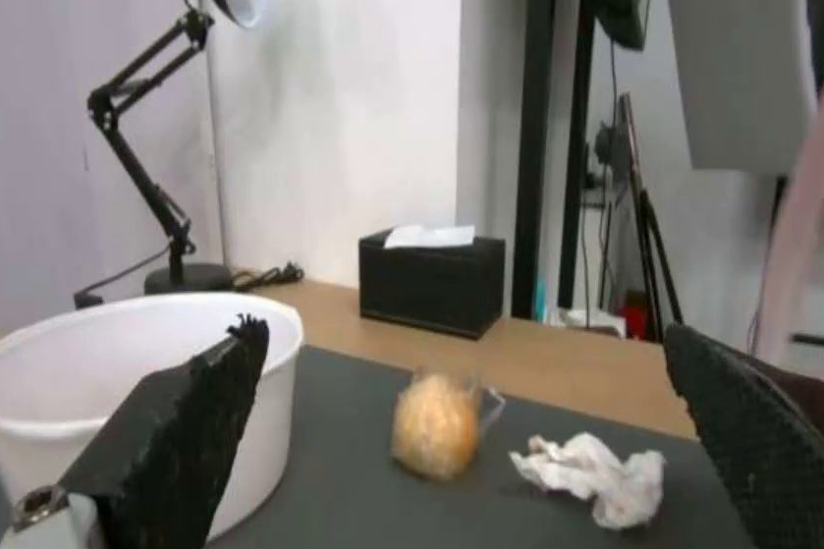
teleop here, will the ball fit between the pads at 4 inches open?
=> Yes
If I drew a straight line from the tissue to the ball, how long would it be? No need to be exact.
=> About 5 inches
